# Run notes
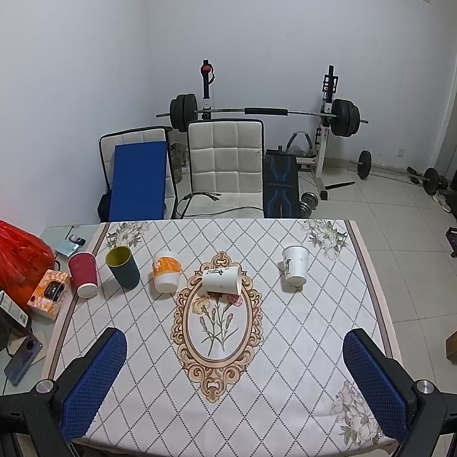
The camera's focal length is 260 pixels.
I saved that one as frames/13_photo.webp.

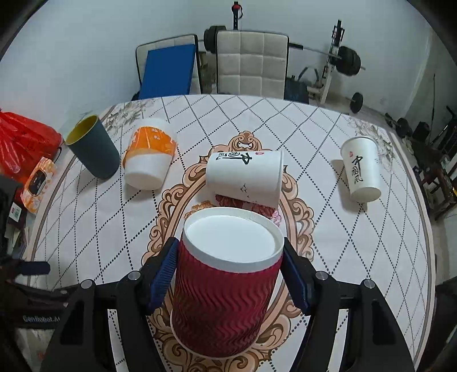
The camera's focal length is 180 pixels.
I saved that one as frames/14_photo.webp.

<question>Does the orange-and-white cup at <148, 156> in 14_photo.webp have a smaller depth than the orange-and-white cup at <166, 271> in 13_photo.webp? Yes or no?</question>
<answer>Yes.</answer>
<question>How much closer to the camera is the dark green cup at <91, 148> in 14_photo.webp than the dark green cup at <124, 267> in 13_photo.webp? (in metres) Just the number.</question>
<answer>0.406</answer>
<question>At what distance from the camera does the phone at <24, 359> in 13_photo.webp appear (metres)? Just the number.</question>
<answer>0.506</answer>
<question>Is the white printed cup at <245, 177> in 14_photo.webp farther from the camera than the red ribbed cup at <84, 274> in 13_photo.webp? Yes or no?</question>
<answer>No.</answer>
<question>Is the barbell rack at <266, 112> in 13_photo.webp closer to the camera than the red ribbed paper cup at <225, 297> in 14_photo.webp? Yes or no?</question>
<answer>No.</answer>
